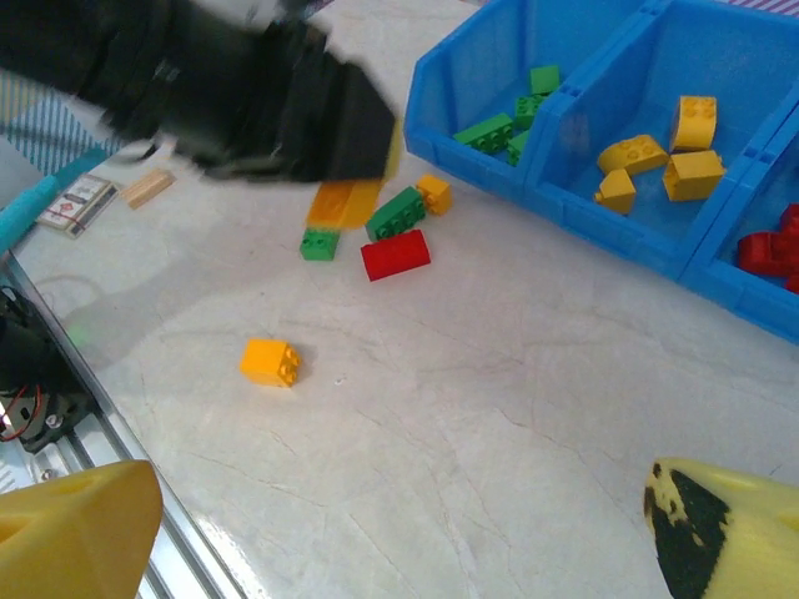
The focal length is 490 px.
The side of the image the blue tray at (x=739, y=283) must move toward to reach the green lego at (x=401, y=212) is the left.
Along the image's vertical axis, the yellow lego at (x=692, y=175) is displaced from the blue tray at (x=739, y=283) in this direction: up.
In the image, the red lego at (x=403, y=252) is, relative to the yellow lego at (x=692, y=175), on the left.
